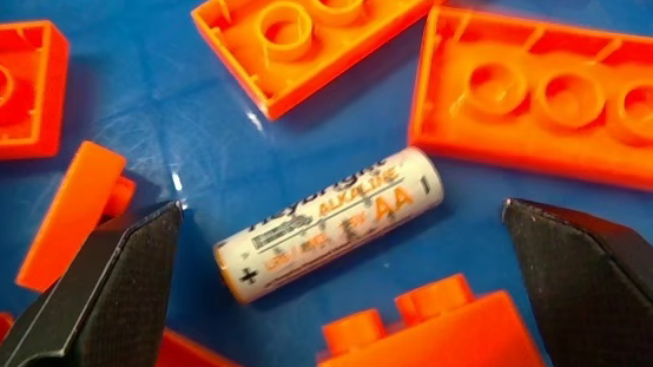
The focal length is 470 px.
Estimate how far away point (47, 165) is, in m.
0.115
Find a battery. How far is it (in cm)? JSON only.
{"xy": [376, 198], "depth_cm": 9.8}
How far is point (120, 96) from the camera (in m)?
0.120
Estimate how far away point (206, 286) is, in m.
0.106
